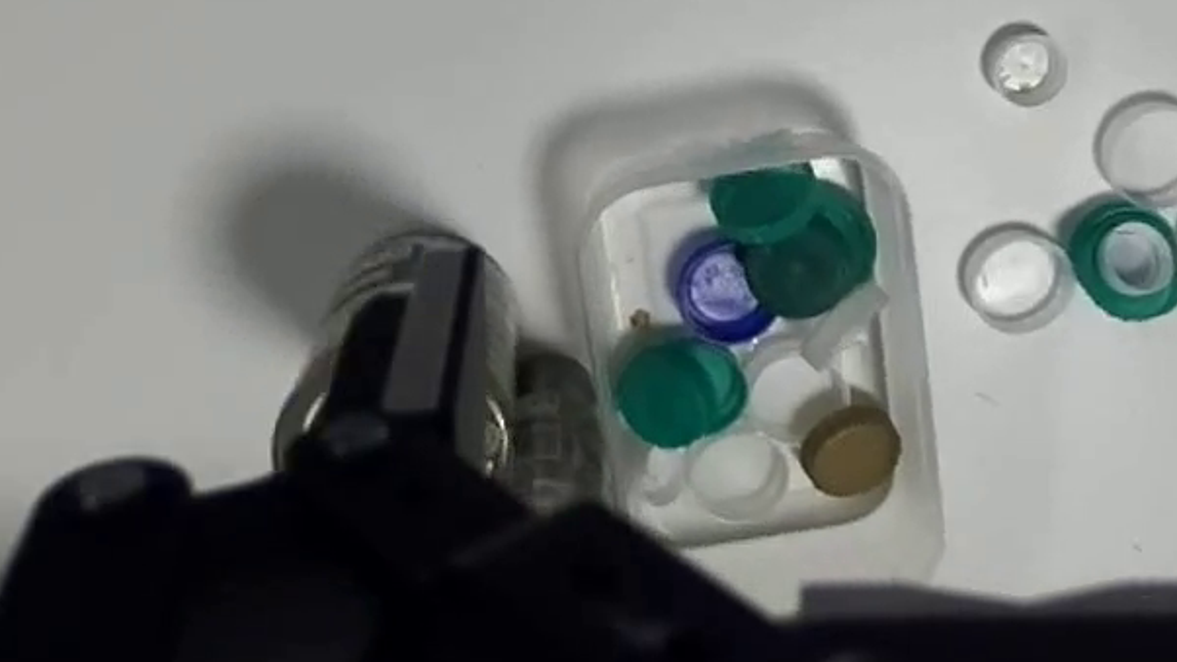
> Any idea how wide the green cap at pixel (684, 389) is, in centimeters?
It's about 4.8 cm across.
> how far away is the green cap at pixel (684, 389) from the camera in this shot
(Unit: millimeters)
Maybe 503 mm.
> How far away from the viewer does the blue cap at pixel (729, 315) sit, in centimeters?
It's about 50.7 cm away.
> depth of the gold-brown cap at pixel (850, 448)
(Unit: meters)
That's 0.516 m.
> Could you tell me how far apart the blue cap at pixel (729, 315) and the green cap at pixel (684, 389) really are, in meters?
They're about 0.033 m apart.
